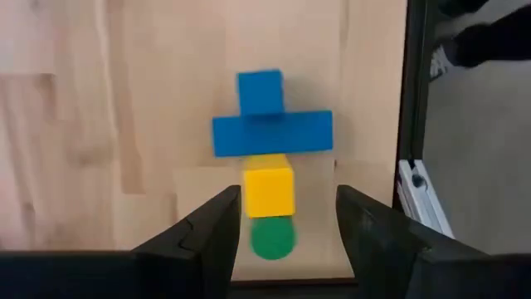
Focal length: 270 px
is the blue cube located at 259,90 too far away for the fingertips if they can only reach 2 inches?

yep

What's the vertical direction in the image for the gripper to retreat from the green cylinder?

up

How should the yellow cube located at 269,190 be displaced, using the camera's left/right, up/down and forward/back directions, so that it sits where the blue bar located at 272,132 is?

right: 0.1 inches; up: 1.4 inches; forward: 1.8 inches

